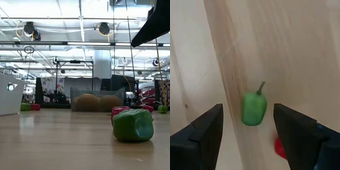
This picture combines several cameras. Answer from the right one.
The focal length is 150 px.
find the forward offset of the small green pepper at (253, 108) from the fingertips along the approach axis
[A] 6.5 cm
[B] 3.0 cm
B
